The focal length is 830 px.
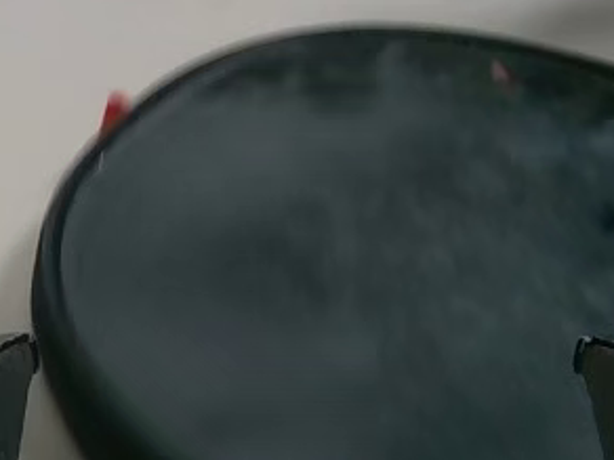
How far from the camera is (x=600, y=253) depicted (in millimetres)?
194

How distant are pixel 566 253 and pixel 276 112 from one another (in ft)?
0.257

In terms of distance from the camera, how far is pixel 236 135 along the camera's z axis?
0.677 ft

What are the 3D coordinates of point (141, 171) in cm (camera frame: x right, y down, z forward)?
(-3.8, -1.4, 19.2)

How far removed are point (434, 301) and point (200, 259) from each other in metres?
0.050

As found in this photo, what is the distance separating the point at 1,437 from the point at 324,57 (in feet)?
0.544

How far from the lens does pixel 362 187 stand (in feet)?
0.656

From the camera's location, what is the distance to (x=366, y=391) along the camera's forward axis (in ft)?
0.510

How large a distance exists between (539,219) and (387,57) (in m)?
0.066

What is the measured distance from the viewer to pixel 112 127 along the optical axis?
0.670 feet

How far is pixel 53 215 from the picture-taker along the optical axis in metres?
0.180

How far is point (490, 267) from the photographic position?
0.611ft

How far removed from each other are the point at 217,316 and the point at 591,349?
80 mm

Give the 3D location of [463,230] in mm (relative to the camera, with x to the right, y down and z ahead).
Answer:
(35, 0, 194)

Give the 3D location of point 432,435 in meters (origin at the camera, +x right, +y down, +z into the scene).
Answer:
(0.022, 0.037, 0.148)

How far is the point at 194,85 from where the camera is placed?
215 mm

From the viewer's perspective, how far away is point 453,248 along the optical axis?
18.9 cm

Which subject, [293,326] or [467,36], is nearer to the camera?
[293,326]

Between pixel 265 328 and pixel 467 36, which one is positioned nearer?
pixel 265 328

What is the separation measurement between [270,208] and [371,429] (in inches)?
2.44
